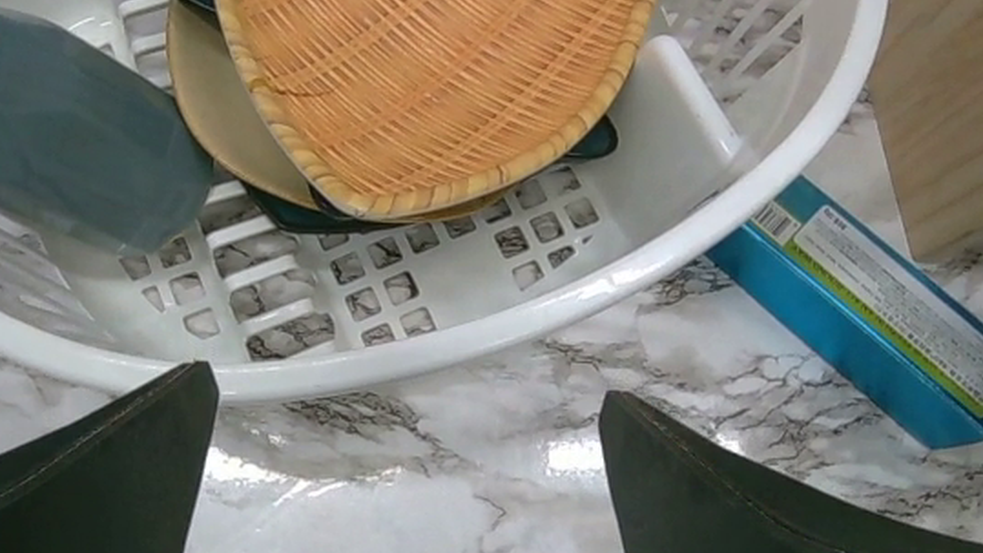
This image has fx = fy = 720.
Which way across the photo must the grey-blue cup be dragged so that it reaches the white slotted plastic basket located at [228, 300]? Answer right or left.
Right
Moving the orange woven wedge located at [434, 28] toward the white slotted plastic basket located at [228, 300]: is that a move to the left or to the right in this view?
Left
In the picture, does the path from the white slotted plastic basket located at [228, 300] to the grey-blue cup go down or up?
Up
Which vertical direction in the frame gets the orange woven wedge over to the grey-blue cup?
Down
